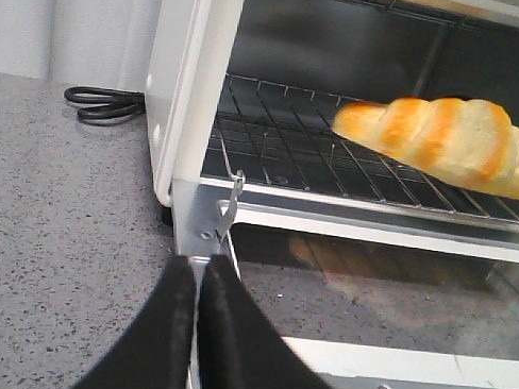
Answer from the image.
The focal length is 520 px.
Quick one: lateral offset from the jaws to the bread in millimetres? Positive means left.
Answer: -167
